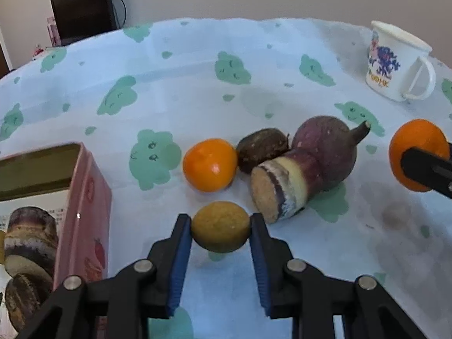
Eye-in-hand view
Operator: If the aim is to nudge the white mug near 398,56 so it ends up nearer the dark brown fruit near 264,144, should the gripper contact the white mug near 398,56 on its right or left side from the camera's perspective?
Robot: right
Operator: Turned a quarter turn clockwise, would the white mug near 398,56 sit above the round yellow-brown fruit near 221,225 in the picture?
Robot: no
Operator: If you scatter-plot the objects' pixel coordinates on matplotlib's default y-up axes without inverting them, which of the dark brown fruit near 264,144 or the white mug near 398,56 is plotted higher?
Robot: the dark brown fruit
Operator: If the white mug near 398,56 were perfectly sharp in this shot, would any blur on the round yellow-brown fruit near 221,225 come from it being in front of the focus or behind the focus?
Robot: in front of the focus
